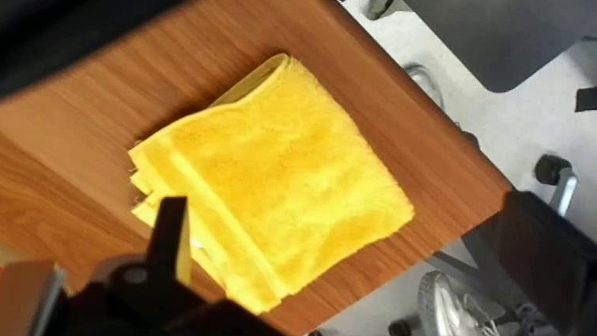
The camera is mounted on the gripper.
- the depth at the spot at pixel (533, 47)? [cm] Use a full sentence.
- The spot at pixel (533, 47) is at a depth of 47.3cm.
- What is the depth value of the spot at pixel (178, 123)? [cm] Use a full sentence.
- From the lens, the spot at pixel (178, 123) is about 45.0cm away.
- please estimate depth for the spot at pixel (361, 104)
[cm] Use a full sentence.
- The spot at pixel (361, 104) has a depth from the camera of 45.5cm.
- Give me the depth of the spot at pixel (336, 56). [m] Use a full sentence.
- From where the picture was taken, the spot at pixel (336, 56) is about 0.433m away.
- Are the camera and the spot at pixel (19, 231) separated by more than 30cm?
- yes
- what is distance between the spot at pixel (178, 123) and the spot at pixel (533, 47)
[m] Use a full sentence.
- The straight-line distance between the spot at pixel (178, 123) and the spot at pixel (533, 47) is 0.288m.
